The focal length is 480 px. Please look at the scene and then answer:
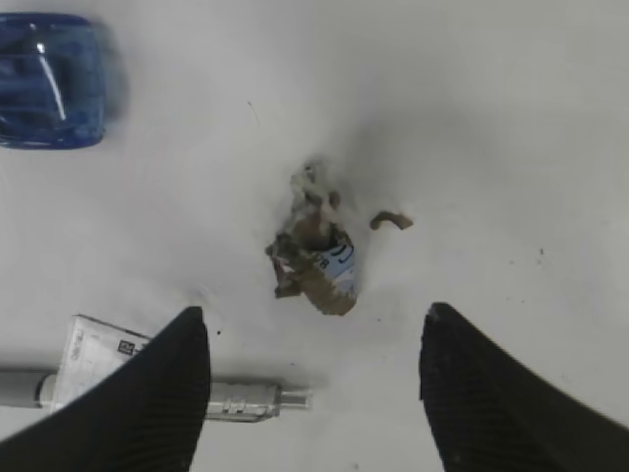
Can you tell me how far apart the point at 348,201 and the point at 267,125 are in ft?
0.11

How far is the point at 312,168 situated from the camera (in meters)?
0.15

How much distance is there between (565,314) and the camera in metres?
0.16

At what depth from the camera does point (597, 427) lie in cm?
6.9

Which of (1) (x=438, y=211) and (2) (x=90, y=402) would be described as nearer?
(2) (x=90, y=402)

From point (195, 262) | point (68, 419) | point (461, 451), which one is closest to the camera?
point (68, 419)

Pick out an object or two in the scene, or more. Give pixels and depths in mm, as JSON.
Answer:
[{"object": "scrap", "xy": [316, 258], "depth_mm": 135}, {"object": "grey pen", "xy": [247, 401], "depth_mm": 169}]

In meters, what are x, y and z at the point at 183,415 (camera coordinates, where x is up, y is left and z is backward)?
(-0.040, 0.027, -0.099)

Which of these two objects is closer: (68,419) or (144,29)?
(68,419)

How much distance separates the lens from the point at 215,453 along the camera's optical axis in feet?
0.62

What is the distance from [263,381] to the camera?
0.18 m

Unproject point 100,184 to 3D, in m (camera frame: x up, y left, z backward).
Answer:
(0.011, 0.069, -0.156)

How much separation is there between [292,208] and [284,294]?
27 mm

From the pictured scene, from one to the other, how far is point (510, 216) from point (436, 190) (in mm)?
25

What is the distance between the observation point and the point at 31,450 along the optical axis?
0.211 ft

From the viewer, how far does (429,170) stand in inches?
5.90

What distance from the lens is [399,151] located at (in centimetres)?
14.8
